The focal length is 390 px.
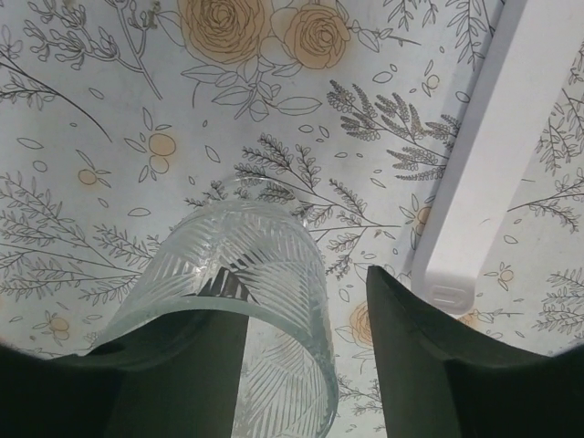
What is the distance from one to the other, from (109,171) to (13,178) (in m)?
0.049

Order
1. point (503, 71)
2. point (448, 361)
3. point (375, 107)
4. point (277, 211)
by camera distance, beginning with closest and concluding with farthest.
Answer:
point (448, 361) < point (503, 71) < point (375, 107) < point (277, 211)

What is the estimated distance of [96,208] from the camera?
20.8cm

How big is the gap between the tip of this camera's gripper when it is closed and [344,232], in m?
0.066

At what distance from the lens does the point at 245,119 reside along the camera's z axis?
18.8 centimetres

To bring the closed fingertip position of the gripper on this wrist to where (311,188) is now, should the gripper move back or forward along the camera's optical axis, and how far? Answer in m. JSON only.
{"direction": "forward", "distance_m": 0.051}

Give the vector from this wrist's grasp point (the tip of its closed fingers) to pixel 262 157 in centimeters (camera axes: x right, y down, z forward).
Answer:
(-2.1, -5.1, 4.6)

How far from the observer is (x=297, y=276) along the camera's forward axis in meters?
0.122

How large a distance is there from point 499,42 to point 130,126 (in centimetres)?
17.0

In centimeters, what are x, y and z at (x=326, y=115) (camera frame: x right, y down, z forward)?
(1.6, -4.9, 18.6)

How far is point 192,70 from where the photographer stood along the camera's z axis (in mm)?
179

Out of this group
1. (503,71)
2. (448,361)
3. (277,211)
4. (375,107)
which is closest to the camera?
(448,361)

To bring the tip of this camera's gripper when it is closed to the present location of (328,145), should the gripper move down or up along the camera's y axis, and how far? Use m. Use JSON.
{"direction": "up", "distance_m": 0.056}

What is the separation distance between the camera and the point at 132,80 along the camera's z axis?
0.182 metres

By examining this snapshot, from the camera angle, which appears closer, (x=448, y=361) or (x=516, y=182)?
(x=448, y=361)

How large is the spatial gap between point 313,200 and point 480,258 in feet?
0.294

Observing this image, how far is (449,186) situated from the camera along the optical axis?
0.606 feet

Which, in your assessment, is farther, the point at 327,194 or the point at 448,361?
the point at 327,194

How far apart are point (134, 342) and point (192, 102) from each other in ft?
0.435

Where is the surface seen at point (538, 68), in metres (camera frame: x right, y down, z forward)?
(0.102, -0.062, 0.156)

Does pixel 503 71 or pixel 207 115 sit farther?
pixel 207 115

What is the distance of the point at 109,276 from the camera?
8.81 inches

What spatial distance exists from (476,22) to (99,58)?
6.61 inches

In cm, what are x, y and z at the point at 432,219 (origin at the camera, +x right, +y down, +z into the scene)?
(7.2, 0.0, 19.8)

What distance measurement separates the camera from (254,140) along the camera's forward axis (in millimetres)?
191

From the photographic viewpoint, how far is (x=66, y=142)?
194 mm

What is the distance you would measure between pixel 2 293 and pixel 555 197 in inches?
12.21
